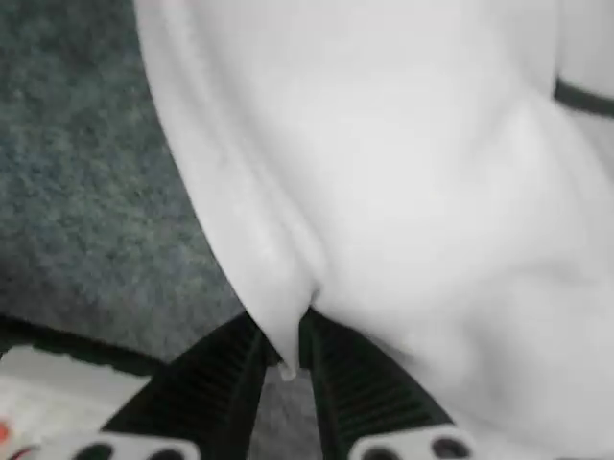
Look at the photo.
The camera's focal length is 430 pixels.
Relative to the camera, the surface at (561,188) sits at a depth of 0.089 m.
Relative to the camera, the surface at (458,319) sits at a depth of 0.112 m.
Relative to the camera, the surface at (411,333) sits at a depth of 0.116 m.
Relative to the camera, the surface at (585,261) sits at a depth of 0.098 m.
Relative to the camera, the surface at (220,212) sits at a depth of 0.105 m.
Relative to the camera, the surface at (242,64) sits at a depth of 0.083 m.
